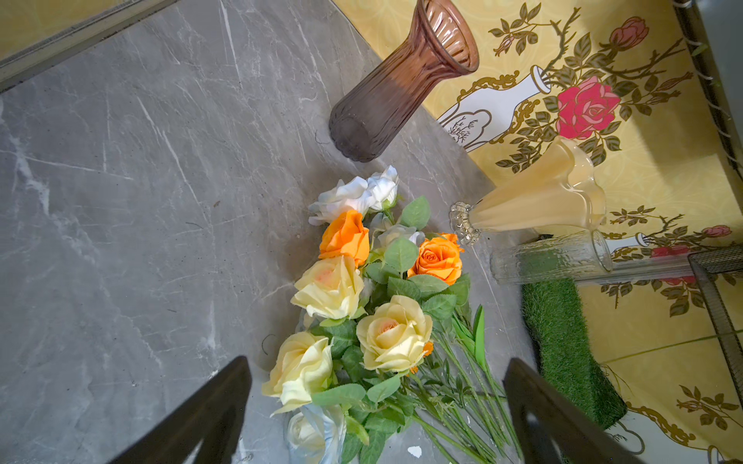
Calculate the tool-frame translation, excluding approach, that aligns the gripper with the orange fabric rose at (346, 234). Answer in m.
Left 0.031 metres / down 0.058 metres.
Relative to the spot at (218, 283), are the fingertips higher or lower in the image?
Lower.
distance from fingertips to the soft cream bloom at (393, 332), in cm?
17.9 centimetres.
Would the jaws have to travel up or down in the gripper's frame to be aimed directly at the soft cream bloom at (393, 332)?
Down.
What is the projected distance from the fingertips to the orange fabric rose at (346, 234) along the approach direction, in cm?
20.5 centimetres.
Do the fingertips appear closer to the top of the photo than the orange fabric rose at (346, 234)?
No.
